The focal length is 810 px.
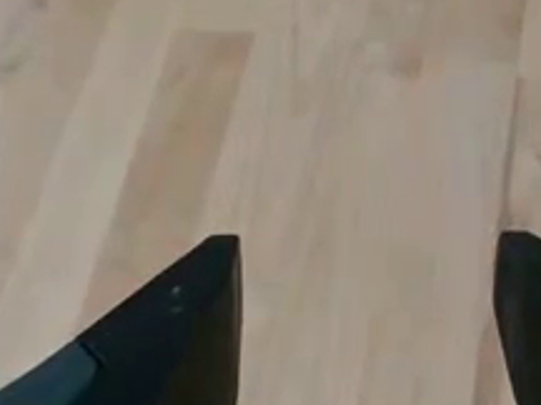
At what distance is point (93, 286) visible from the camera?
39.9 cm

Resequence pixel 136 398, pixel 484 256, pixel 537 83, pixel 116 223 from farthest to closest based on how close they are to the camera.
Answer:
pixel 116 223 > pixel 537 83 > pixel 484 256 > pixel 136 398

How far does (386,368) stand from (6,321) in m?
0.19

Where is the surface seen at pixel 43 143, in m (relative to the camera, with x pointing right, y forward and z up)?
(-0.124, 0.445, 0.033)

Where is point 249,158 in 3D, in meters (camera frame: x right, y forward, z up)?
(-0.010, 0.406, 0.022)

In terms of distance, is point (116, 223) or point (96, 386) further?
point (116, 223)

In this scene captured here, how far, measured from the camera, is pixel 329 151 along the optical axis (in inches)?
15.54

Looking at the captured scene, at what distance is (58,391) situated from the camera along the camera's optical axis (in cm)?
6.6

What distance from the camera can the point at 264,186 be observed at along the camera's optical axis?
1.300 ft

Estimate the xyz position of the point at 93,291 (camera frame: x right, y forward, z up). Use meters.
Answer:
(-0.085, 0.397, -0.042)

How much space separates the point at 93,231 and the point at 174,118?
2.81 inches

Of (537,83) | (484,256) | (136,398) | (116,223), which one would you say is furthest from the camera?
(116,223)

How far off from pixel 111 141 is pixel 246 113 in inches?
2.96

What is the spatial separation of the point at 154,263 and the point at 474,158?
6.28 inches

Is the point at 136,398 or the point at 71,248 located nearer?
the point at 136,398

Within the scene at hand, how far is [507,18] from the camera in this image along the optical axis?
0.40 meters

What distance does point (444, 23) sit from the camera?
0.41 metres

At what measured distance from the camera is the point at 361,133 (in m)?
0.39

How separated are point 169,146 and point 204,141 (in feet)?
0.06

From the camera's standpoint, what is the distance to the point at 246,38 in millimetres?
438

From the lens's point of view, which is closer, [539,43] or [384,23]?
[539,43]

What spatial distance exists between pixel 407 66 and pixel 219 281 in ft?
1.09

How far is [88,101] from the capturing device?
450 mm
